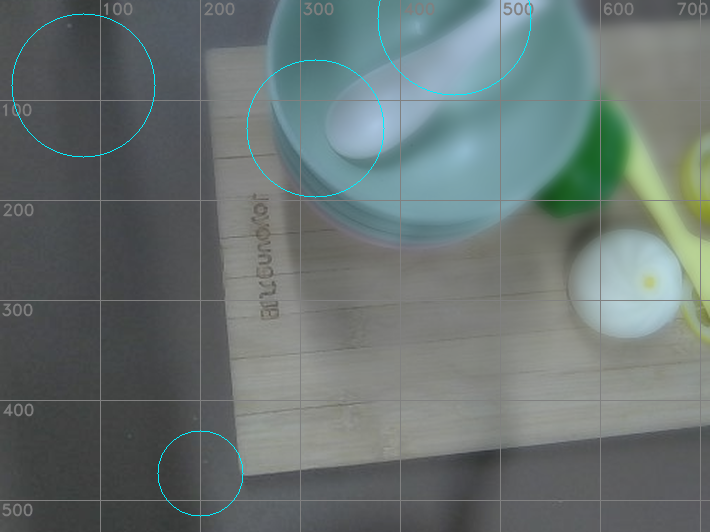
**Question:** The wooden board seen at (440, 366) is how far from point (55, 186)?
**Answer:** 24 centimeters

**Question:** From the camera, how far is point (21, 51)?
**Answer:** 37 centimeters

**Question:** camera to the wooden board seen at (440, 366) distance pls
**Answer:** 36 centimeters

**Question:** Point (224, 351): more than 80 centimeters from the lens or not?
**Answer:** no

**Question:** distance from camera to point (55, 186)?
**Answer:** 36 centimeters

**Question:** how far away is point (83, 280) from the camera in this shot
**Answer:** 36 centimeters

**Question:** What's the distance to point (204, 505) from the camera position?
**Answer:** 35 centimeters

